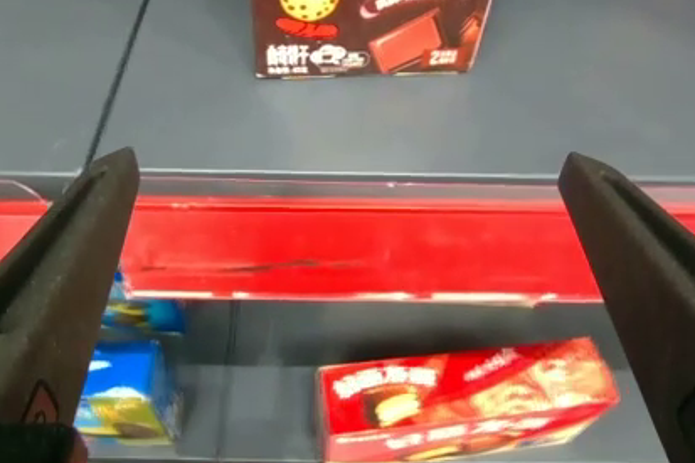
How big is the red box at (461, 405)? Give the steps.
Actual size: about 24.8 cm
Opposite edges: (319, 421), (615, 388)
Apparent size = sqrt((615 - 319)^2 + (421 - 388)^2) = 298 px
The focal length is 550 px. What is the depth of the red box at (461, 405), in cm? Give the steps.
Distance = focal length * actual size / apparent size = 550 * 24.8 / 298 = 45.8 cm
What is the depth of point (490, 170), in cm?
20.2
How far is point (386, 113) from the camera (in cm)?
22.1
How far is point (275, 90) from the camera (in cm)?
22.9
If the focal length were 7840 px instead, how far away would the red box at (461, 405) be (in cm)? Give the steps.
Distance = focal length * actual size / apparent size = 7840 * 24.8 / 298 = 652.5 cm
